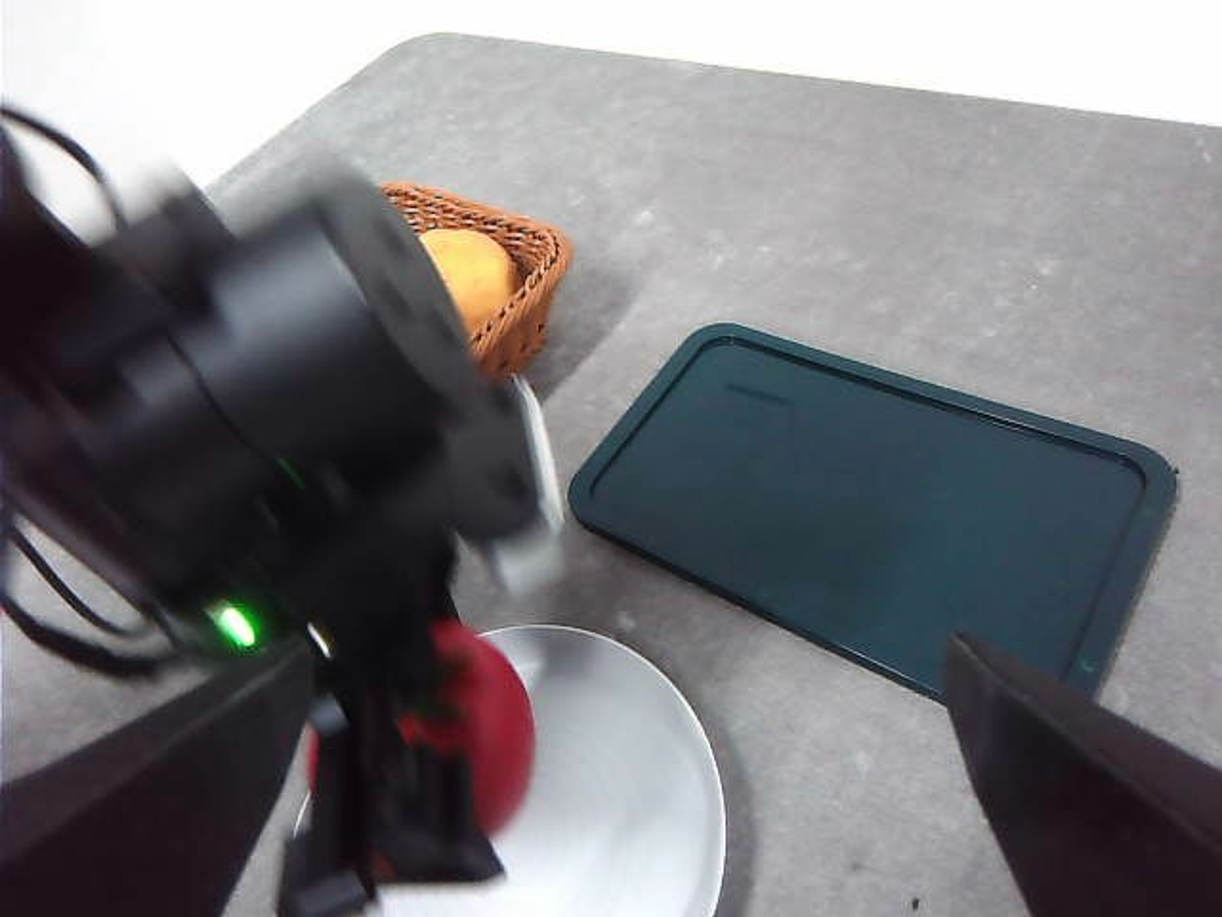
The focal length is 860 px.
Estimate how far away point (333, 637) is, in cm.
22.4
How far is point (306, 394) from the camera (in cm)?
18.2
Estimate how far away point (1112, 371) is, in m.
0.450
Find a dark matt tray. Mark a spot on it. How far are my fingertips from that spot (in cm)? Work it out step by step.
Where the fingertips would meet: pixel (633, 663), depth ≈ 12.3 cm
Dark matt tray: pixel (867, 507), depth ≈ 42.6 cm
Forward = object depth − fingertip depth = 42.6 − 12.3 = 30.3 cm
Right of the fingertips ≈ 11.9 cm
Down from the fingertips ≈ -0.4 cm
Straight-line distance = √(forward² + right² + down²) = √(30.3² + 11.9² + (-0.4)²) = 32.6 cm
